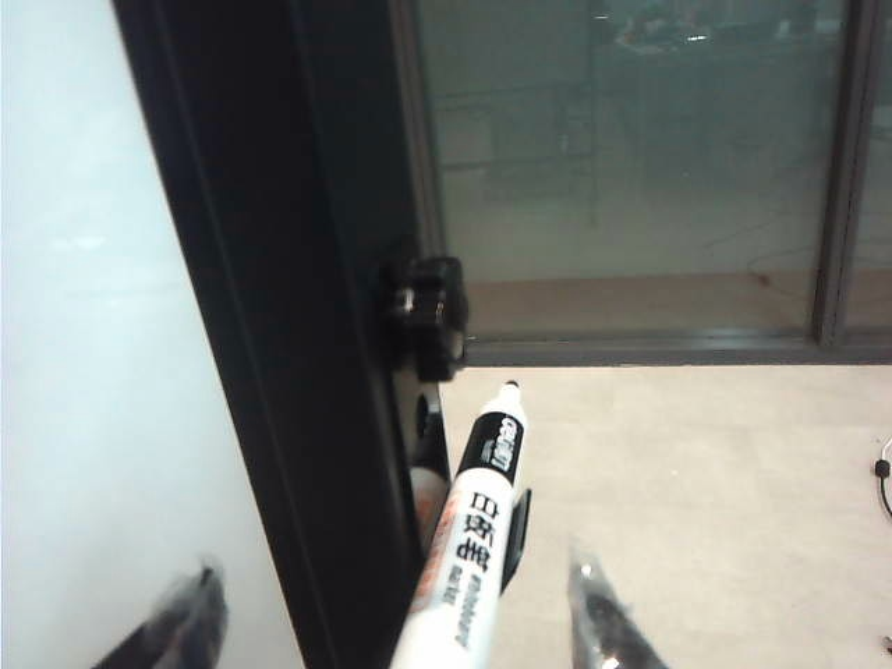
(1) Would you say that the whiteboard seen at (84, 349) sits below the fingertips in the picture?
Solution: no
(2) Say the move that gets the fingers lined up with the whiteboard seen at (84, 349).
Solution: left: 6.6 centimeters, then up: 1.2 centimeters
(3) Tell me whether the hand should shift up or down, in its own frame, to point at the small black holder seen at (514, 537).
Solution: down
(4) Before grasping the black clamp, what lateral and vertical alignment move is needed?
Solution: right: 0.4 centimeters, then up: 2.9 centimeters
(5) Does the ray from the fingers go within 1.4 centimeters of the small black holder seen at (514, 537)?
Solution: no
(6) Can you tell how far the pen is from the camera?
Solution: ~11.8 centimeters
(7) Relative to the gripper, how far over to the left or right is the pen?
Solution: right: 1.1 centimeters
